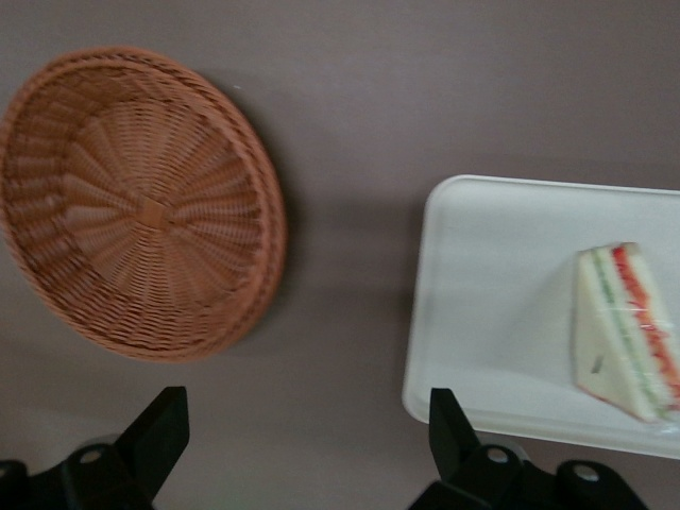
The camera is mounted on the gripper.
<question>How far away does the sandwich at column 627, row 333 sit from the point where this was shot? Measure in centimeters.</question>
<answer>33.4 cm</answer>
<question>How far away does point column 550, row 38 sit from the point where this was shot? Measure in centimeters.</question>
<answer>33.3 cm</answer>
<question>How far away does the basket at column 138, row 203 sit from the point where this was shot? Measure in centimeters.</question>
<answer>41.7 cm</answer>
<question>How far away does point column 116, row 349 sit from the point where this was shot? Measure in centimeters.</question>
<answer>42.1 cm</answer>
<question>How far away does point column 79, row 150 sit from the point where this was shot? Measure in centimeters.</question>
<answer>41.0 cm</answer>
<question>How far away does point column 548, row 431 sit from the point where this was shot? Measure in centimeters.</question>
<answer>43.3 cm</answer>
